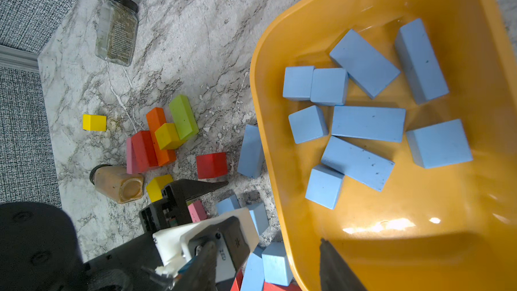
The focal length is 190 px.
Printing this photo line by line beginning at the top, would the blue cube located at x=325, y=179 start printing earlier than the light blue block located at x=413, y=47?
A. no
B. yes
A.
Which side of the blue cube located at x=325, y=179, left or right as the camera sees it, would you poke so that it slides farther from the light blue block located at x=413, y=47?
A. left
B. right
B.
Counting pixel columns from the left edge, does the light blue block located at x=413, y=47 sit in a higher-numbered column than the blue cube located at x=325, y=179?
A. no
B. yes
B.
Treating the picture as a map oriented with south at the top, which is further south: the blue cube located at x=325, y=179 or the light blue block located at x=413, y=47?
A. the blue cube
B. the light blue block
B.
